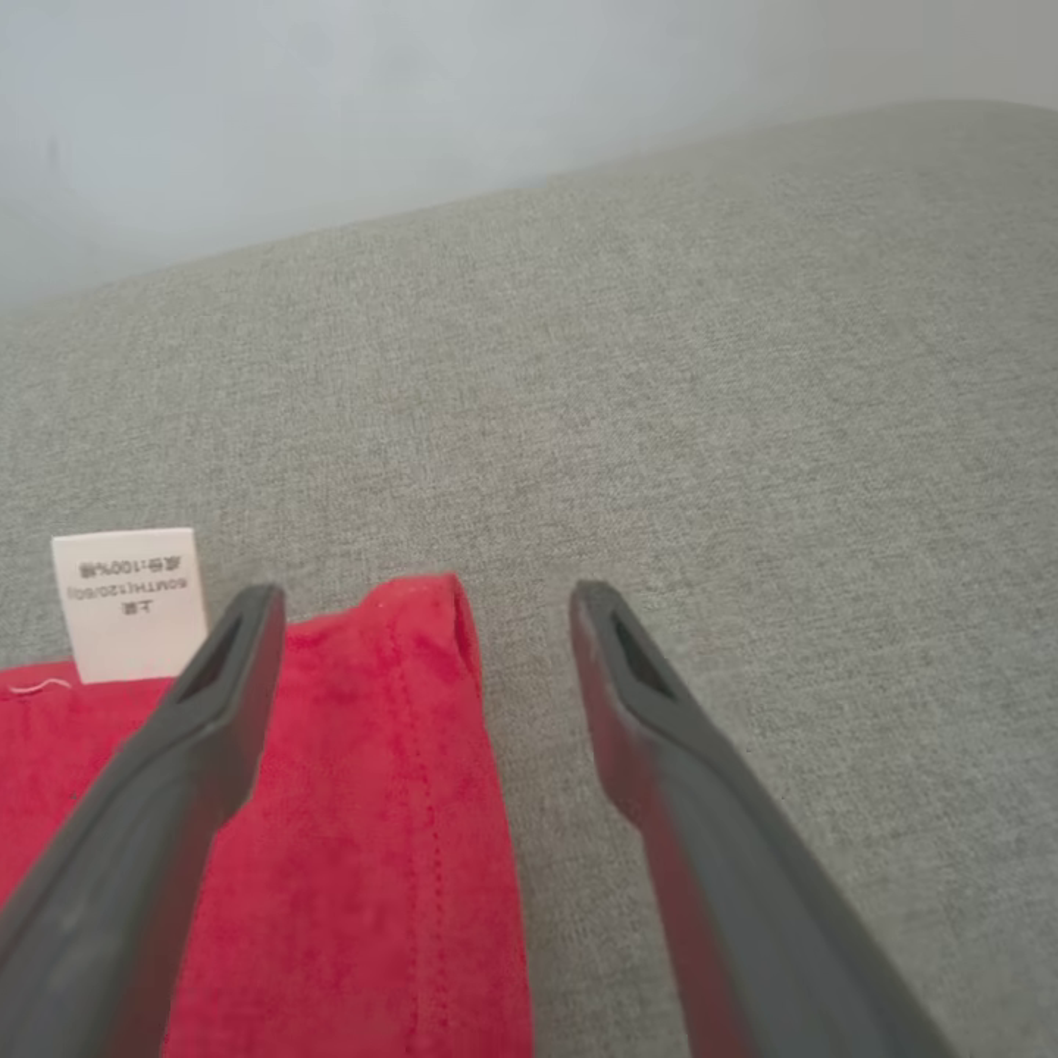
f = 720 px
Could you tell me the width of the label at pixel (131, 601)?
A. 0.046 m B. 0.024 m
B
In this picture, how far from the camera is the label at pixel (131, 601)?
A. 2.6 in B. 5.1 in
B
